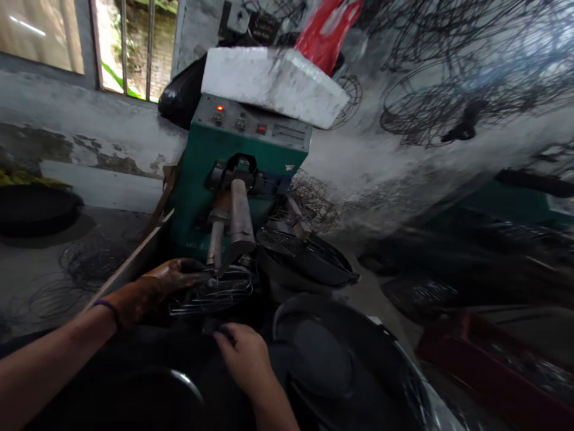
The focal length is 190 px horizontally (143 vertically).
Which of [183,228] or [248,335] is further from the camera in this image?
[183,228]

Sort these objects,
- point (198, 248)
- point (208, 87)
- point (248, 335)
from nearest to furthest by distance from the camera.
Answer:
1. point (248, 335)
2. point (208, 87)
3. point (198, 248)

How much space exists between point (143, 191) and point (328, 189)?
141.4cm

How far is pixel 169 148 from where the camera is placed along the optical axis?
1.01 metres

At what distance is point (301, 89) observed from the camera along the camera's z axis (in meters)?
0.52

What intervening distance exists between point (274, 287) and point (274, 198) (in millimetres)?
478

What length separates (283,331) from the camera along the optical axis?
676 mm

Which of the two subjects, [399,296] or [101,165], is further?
[399,296]

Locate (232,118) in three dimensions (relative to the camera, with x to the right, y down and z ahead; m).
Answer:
(-0.149, -0.359, 0.495)

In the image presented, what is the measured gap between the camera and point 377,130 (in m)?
1.44

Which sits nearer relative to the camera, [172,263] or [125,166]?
[172,263]

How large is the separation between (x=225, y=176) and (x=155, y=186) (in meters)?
0.99

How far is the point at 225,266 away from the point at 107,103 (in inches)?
49.12

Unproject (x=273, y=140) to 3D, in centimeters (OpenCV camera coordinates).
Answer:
(-4.0, -28.7, 54.9)

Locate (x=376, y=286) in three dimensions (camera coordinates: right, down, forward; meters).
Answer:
(0.726, 0.819, 1.910)

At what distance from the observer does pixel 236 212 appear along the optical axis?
0.34 m

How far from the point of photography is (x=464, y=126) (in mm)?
1212

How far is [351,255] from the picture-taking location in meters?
2.20

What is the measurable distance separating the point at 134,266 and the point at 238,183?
1.892 ft

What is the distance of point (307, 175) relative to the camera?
1474 mm

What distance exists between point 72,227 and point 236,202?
116.5cm

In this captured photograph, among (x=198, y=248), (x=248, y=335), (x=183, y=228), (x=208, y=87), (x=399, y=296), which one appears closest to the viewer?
(x=248, y=335)

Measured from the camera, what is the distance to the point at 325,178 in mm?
1573
